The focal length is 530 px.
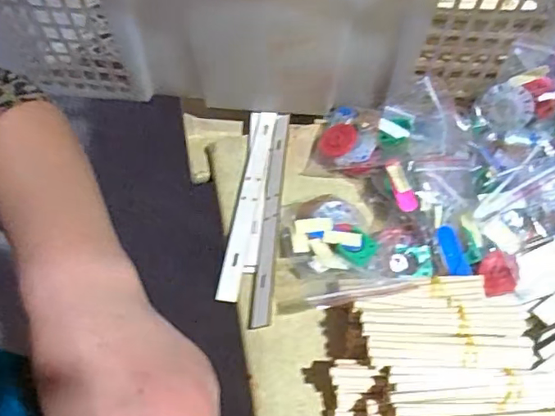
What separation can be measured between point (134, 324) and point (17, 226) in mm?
89

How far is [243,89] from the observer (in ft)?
1.513

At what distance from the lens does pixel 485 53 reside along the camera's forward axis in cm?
40.8

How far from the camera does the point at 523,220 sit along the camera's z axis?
1.323 ft

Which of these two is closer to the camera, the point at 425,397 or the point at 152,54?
the point at 425,397

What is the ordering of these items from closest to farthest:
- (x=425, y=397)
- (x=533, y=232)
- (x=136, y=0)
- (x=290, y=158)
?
(x=425, y=397)
(x=136, y=0)
(x=533, y=232)
(x=290, y=158)

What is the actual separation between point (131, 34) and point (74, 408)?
0.285 m

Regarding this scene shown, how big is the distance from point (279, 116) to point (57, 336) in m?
0.297

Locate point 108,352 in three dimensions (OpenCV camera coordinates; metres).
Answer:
(-0.079, 0.068, 0.246)

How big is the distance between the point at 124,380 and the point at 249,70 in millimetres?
284

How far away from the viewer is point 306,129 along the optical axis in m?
0.483

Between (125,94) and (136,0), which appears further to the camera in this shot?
(125,94)

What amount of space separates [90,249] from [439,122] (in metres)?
0.295

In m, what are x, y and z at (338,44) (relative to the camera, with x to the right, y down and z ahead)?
(0.048, -0.128, 0.411)

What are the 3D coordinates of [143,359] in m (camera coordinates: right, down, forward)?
(-0.063, 0.072, 0.249)

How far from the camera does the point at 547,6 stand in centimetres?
36.6

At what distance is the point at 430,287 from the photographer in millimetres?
368

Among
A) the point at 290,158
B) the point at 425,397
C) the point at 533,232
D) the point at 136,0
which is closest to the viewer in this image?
the point at 425,397

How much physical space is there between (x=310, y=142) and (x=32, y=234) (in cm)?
26.2

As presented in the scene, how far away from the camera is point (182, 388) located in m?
0.244

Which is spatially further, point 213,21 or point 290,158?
point 290,158

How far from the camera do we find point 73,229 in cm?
29.7

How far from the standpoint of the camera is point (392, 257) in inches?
15.69
